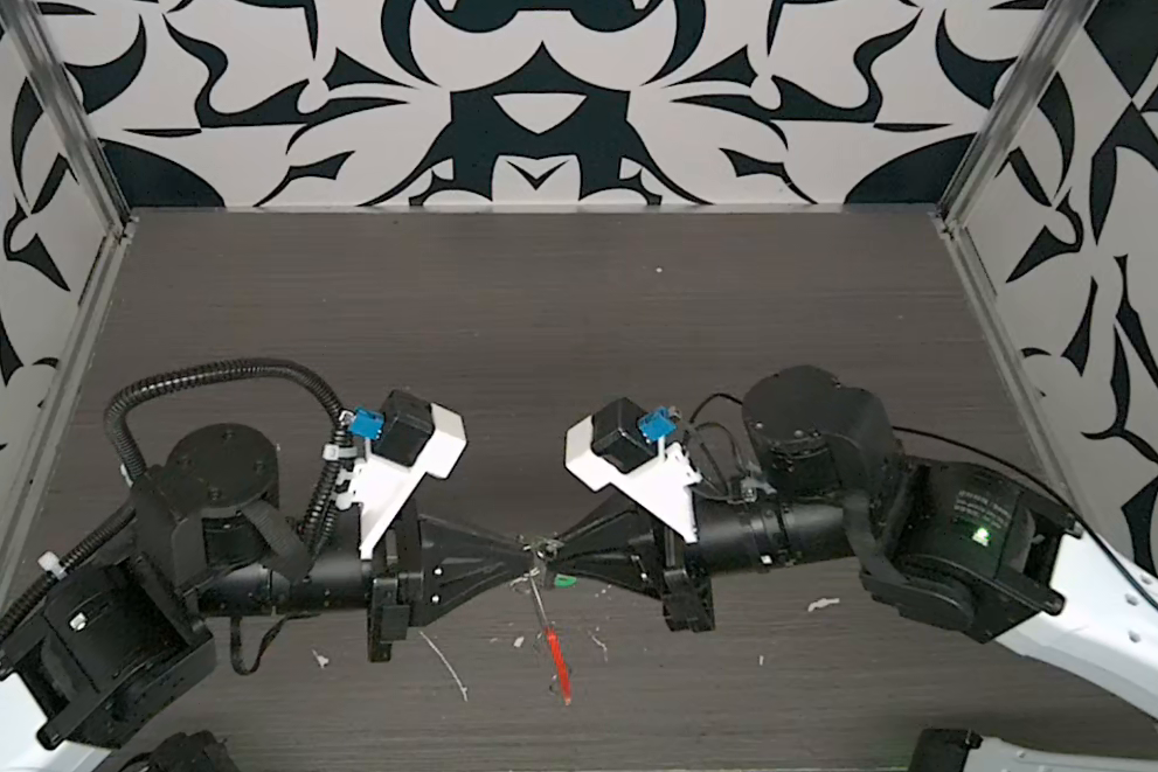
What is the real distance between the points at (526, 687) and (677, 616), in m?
0.366
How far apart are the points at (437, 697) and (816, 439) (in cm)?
52.9
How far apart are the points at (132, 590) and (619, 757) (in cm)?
50.5
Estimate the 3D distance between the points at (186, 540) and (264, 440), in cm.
6.4
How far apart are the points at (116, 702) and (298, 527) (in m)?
0.126
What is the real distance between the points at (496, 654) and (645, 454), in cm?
44.7
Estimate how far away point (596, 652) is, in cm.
85.6
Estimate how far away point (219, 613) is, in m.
0.506
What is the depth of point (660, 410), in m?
0.494
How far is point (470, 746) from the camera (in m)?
0.807
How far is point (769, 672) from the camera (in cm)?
84.4
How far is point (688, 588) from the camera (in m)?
0.506
